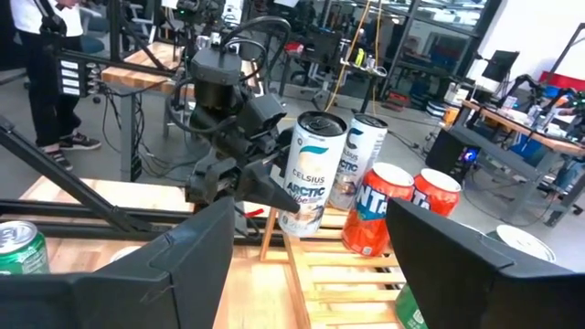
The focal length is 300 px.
What's the range from the camera to the surface at (483, 15)? Give it in meters. Round it. Answer in a sentence.
Answer:
I'd say 4.5m.
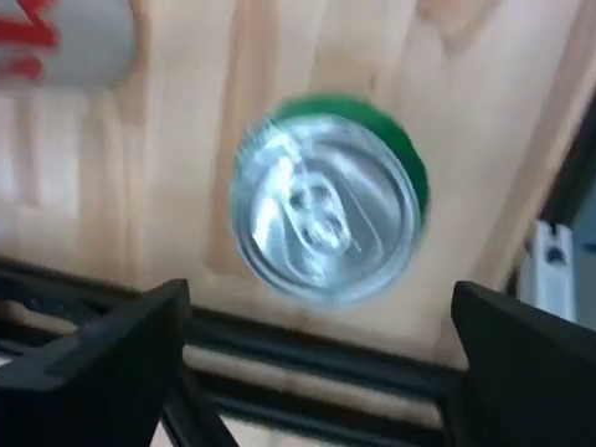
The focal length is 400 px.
What's the range from the camera to the surface at (419, 116)? Give it in meters. Round it. Answer in a sentence.
Answer:
I'd say 0.2m.
